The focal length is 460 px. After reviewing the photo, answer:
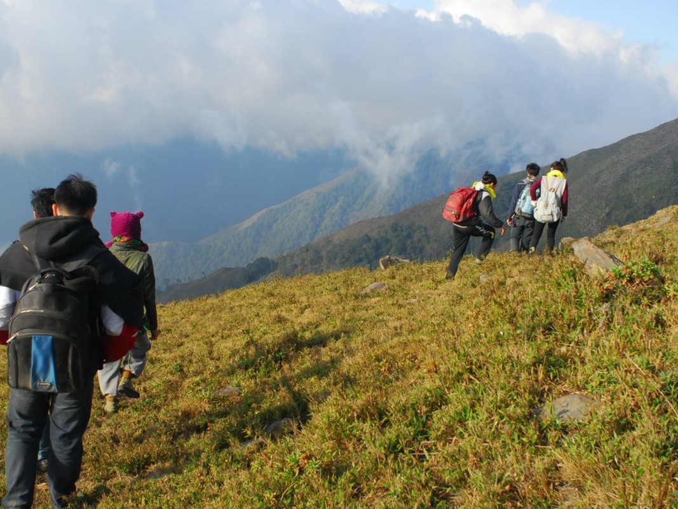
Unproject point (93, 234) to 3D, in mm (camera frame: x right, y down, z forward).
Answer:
(-2278, -184, 4182)

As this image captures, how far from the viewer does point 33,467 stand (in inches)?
162

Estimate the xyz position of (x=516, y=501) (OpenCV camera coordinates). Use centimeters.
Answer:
(122, 170, 321)

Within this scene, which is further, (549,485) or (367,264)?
(367,264)

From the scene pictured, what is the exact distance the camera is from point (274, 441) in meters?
5.14

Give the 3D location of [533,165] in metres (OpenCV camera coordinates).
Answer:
(5.00, -2.30, 12.00)

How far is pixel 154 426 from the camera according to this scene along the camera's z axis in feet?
20.5

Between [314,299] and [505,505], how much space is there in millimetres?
9994

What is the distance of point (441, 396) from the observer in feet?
14.9

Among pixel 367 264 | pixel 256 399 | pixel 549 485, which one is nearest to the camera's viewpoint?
pixel 549 485

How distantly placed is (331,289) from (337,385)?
27.6 feet

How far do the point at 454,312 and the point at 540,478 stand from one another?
4.19 m

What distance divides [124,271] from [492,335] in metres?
3.97

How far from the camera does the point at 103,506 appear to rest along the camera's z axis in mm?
4296

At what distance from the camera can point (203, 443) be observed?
548cm

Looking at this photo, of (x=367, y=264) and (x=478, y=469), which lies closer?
(x=478, y=469)

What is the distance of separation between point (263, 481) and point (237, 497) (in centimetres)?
25

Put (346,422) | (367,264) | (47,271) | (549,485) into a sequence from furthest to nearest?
(367,264)
(346,422)
(47,271)
(549,485)

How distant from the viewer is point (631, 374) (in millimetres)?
3966

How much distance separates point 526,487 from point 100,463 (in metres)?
4.62

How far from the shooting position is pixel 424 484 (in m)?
3.53

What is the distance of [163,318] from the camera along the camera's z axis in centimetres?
1393

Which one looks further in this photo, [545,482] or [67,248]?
[67,248]
